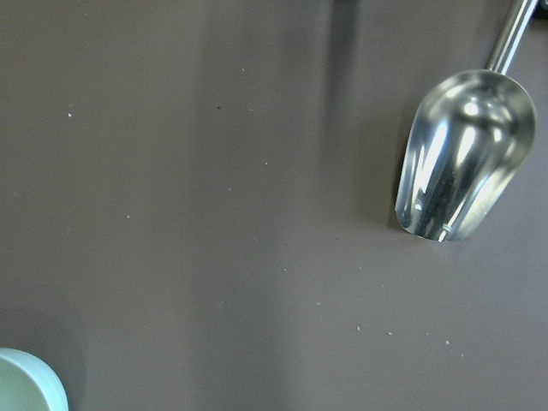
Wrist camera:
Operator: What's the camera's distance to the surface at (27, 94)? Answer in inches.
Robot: 15.6 inches, roughly.
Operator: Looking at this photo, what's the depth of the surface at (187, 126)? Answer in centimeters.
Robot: The depth is 38.3 centimeters.
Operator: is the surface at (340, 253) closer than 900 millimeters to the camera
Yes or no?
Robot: Yes
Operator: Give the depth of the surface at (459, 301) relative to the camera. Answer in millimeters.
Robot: Looks like 361 millimeters.
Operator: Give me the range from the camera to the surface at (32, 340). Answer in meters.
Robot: I'd say 0.387 meters.
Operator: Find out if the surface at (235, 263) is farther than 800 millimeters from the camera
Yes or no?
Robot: No
